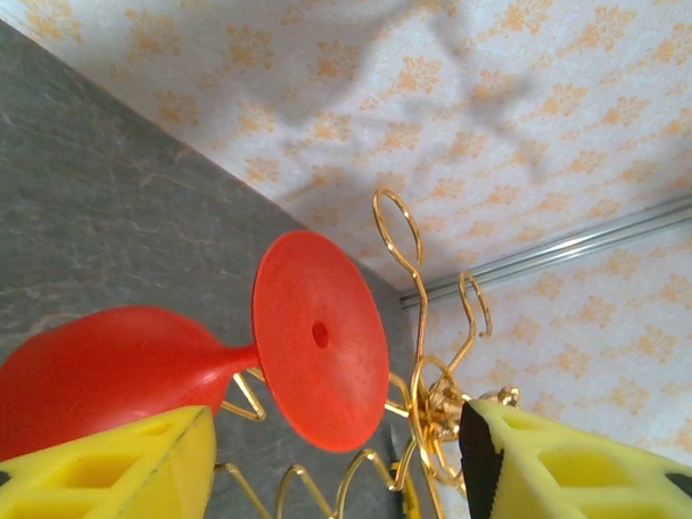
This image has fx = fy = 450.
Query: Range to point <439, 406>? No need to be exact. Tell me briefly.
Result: Around 23 cm.
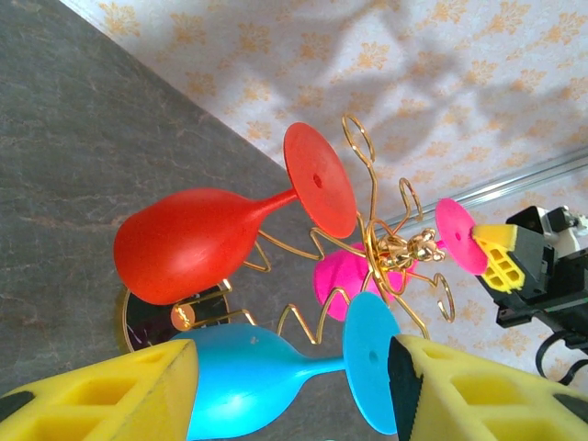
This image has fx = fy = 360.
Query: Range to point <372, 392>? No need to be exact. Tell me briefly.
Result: Around 18 cm.
